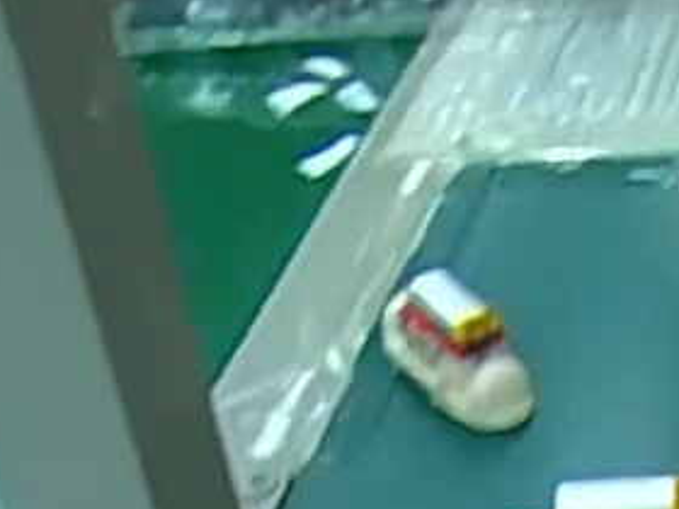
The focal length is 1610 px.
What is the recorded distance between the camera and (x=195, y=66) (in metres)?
0.713

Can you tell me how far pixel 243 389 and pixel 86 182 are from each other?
146 mm

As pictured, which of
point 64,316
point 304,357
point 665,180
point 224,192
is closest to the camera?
point 64,316

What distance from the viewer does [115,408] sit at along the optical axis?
0.361 m

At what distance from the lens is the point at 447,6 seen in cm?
67.2

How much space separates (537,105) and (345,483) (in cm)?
21.2

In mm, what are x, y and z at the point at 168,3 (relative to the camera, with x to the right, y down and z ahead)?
(-72, -107, 704)

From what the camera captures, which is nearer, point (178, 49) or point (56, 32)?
point (56, 32)

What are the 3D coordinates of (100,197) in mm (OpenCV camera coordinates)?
(-49, -12, 338)

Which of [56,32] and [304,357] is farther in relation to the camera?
[304,357]

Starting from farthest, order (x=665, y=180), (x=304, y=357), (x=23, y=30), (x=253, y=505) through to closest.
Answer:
1. (x=665, y=180)
2. (x=304, y=357)
3. (x=253, y=505)
4. (x=23, y=30)

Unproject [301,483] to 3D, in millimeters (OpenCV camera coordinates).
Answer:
(-10, 61, 430)

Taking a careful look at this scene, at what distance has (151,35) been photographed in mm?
706

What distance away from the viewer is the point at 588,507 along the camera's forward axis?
36.4 cm

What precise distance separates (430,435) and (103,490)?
0.109 meters

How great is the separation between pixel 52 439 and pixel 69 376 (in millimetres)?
18

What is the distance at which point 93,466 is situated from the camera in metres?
0.369

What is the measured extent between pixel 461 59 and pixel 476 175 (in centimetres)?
10.2

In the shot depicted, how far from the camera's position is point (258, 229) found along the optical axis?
2.407 feet

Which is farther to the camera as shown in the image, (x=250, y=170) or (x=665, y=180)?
(x=250, y=170)

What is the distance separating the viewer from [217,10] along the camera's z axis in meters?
0.701

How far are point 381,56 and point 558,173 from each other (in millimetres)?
160

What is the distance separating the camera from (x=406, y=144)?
0.586m
